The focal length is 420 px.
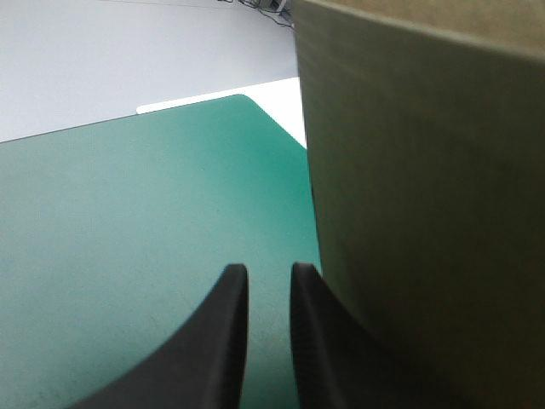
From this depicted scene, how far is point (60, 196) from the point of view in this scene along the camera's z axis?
0.49 meters

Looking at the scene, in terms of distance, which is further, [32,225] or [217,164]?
[217,164]

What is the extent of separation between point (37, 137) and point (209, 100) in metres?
0.36

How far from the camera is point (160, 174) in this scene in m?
0.61

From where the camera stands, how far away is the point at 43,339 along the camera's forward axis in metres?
0.38

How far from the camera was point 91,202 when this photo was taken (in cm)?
51.0

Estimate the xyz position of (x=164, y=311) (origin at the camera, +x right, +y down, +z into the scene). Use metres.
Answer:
(-0.112, 0.138, 0.455)

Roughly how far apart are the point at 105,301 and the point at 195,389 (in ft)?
1.34

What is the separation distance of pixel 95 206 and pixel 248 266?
0.675 ft

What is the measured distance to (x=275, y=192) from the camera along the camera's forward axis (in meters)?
0.72

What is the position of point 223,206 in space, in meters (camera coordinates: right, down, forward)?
(-0.068, 0.034, 0.626)

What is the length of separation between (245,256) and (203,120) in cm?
30.5

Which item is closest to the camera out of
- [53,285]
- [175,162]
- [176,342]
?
[176,342]

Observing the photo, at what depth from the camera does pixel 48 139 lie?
0.55 m

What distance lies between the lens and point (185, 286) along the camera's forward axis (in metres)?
0.49

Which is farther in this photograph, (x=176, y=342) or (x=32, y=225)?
(x=32, y=225)

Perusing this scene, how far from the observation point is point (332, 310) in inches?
3.53

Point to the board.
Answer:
(427, 214)
